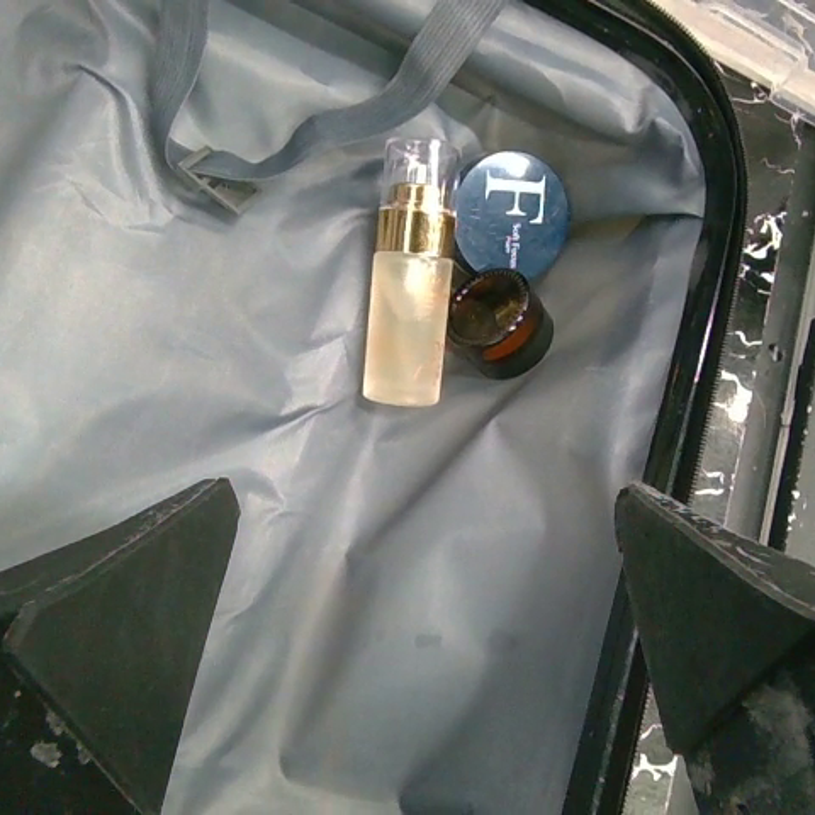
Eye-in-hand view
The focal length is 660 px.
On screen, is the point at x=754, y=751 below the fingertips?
Yes.

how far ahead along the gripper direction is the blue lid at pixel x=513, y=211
Looks like 20.5 centimeters.

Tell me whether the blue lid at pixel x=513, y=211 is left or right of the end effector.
Right, judging by the image.

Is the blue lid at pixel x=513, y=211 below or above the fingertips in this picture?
The blue lid at pixel x=513, y=211 appears above the fingertips in the picture.

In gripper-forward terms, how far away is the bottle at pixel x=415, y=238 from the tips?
Approx. 16.9 centimeters.

